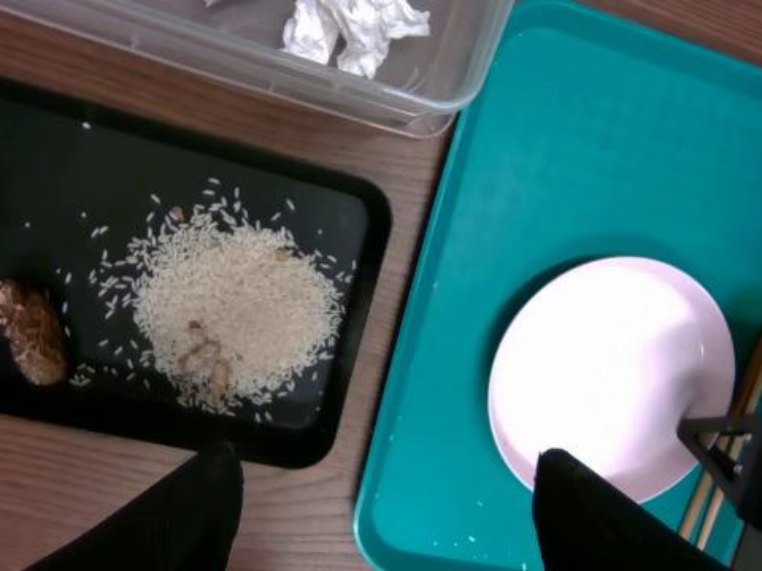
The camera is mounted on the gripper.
From the jaws, how far left or right is the plate located at <616, 351>? Reply in plain English.
Lining my fingers up with the plate located at <616, 351> takes a sideways move of 16.7 centimetres right.
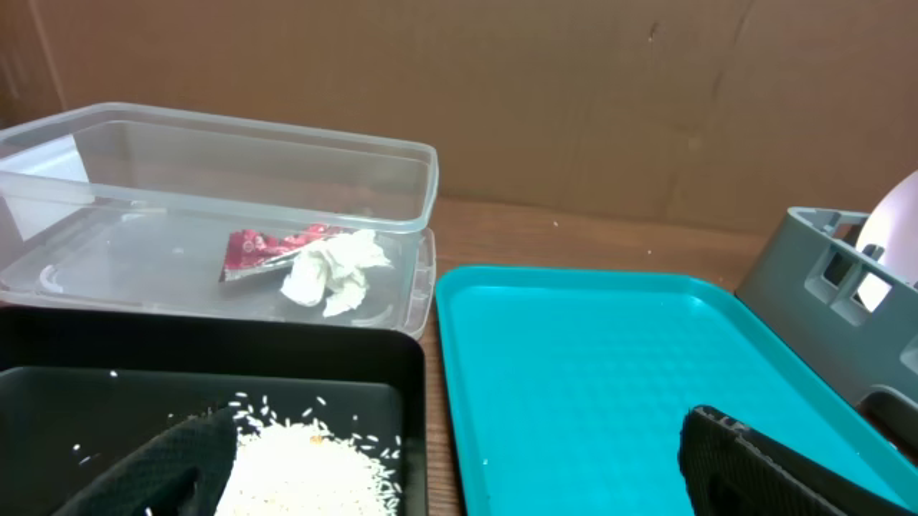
From the jaws, how far left or right is the black tray located at <182, 360>? Reply in plain English.
Lining my fingers up with the black tray located at <182, 360> takes a sideways move of 17.8 centimetres left.
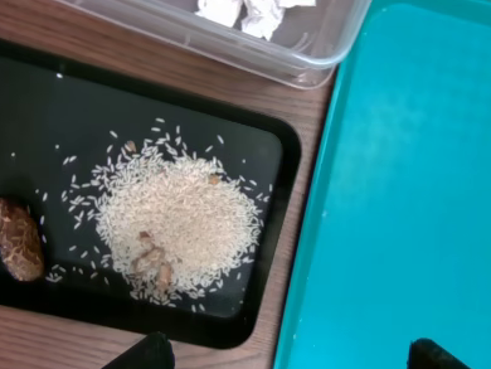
From the jaws, how far left or right is the black tray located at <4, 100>? Reply in plain English.
Lining my fingers up with the black tray takes a sideways move of 22.1 centimetres left.
